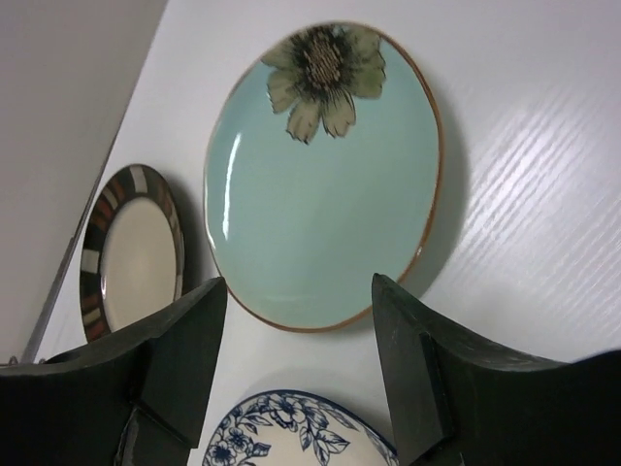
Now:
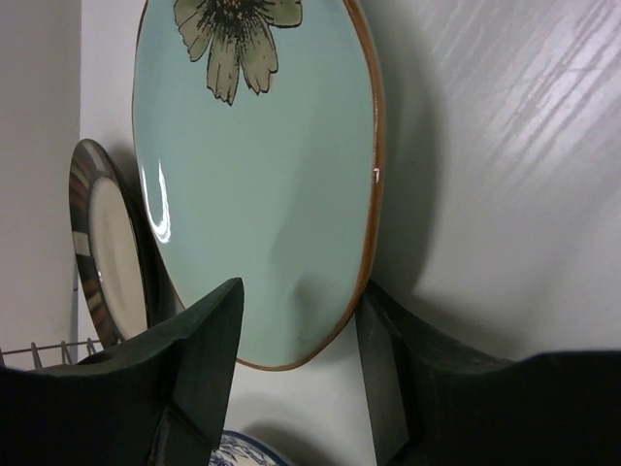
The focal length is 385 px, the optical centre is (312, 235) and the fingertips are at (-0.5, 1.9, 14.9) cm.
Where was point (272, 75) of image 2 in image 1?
[349, 126]
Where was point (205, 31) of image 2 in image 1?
[292, 94]
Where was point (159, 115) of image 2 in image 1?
[238, 144]
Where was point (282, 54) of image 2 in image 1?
[361, 114]
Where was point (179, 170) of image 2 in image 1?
[247, 185]
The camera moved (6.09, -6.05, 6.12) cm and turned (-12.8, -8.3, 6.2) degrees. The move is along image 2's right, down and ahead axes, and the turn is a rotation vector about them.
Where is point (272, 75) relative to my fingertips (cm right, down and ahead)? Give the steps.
Same point in image 1: (349, 126)
Lens distortion: small
Corrected for the turn = (349, 126) rotated by (12.8, 8.3, -6.2) degrees = (394, 14)
Shift in x = 394 - 272 = 122 px
Pixels from centre = 394 - 312 = 82 px
Depth = (focal length × move right - pixels from centre × move ahead) / shift = (385 × 6.09 - 82 × 6.12) / 122 = (2344.65 - 501.84) / 122 = 1842.81 / 122 = 15.1 cm
Right of the camera = (x - centre x) × depth / focal length = (272 - 312) × 15.1 / 385 = -1.6 cm
Down from the camera = (y - centre y) × depth / focal length = (75 - 235) × 15.1 / 385 = -6.3 cm
From the fingertips = (right, down, depth) - fingertips = (-1.6, -6.3, 15.1) - (-0.5, 1.9, 14.9) = (-1.1, -8.2, 0.2) cm
Between the fingers? no
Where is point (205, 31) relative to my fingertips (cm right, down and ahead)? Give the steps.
Same point in image 1: (292, 94)
Lens distortion: small
Corrected for the turn = (292, 94) rotated by (12.8, 8.3, -6.2) degrees = (327, -14)
Shift in x = 327 - 205 = 122 px
Pixels from centre = 327 - 312 = 15 px
Depth = (focal length × move right - pixels from centre × move ahead) / shift = (385 × 6.09 - 15 × 6.12) / 122 = (2344.65 - 91.8) / 122 = 2252.85 / 122 = 18.5 cm
Right of the camera ≈ -5.2 cm
Down from the camera ≈ -10.0 cm
From the fingertips = (right, down, depth) - fingertips = (-5.2, -10.0, 18.5) - (-0.5, 1.9, 14.9) = (-4.7, -11.9, 3.6) cm
Between the fingers? no
